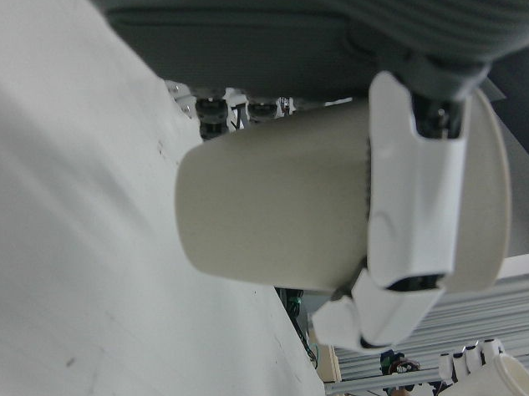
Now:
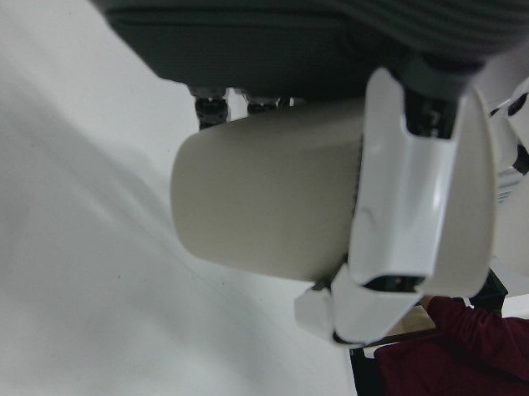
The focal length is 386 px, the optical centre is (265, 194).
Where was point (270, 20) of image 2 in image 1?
on the gripper
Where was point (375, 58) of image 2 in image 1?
on the gripper
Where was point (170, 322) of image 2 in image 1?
out of view
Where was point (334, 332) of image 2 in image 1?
on the gripper
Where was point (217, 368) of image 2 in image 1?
out of view
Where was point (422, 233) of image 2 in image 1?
moved
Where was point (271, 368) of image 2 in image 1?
out of view
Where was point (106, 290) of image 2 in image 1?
out of view
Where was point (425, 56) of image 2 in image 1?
on the gripper
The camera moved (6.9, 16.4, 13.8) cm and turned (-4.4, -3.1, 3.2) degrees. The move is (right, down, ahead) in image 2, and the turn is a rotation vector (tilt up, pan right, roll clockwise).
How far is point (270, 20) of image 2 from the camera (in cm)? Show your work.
Same point in image 1: it moves with the camera, so can't triangulate
Estimated depth ≈ 7.6 cm
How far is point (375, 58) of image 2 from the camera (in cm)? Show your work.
Same point in image 1: it moves with the camera, so can't triangulate
Estimated depth ≈ 8.7 cm
